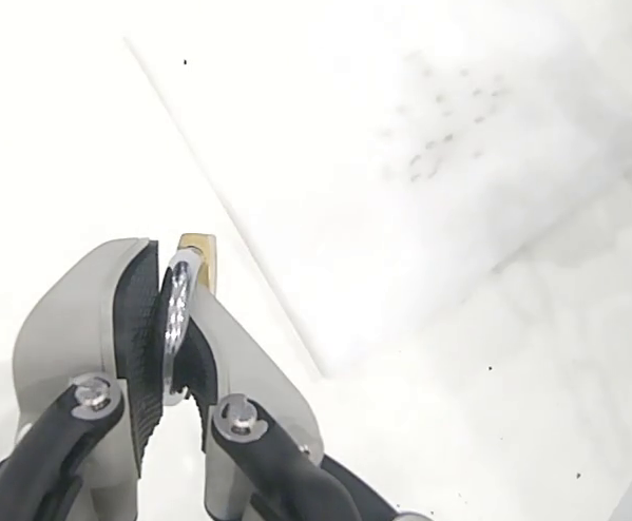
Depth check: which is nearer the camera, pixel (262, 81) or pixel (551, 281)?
pixel (262, 81)
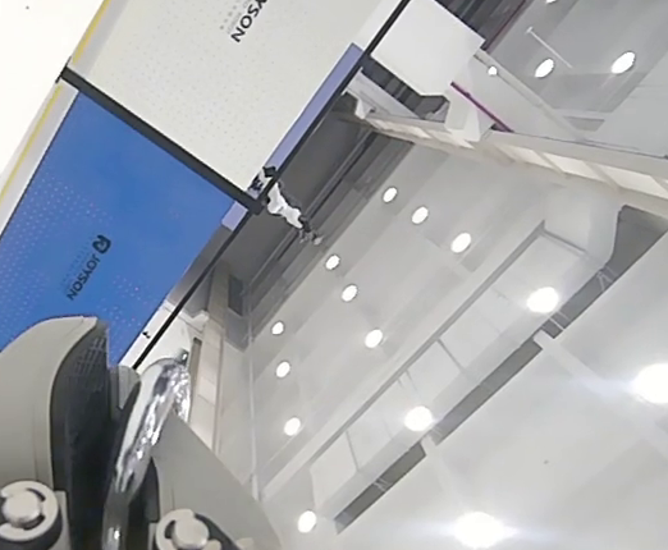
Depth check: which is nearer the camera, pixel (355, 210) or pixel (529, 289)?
pixel (529, 289)
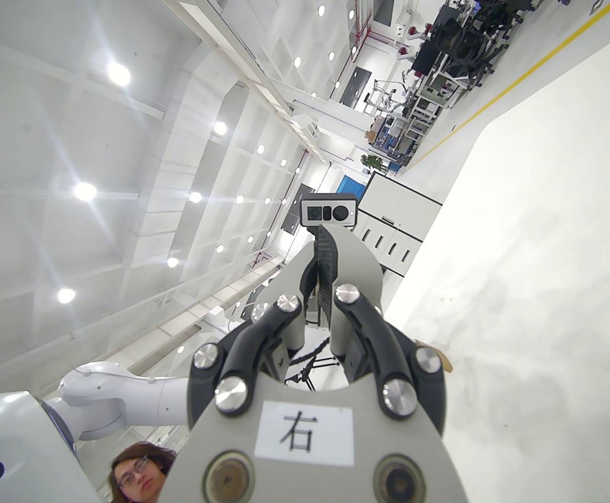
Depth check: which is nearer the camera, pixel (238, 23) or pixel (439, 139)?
pixel (238, 23)
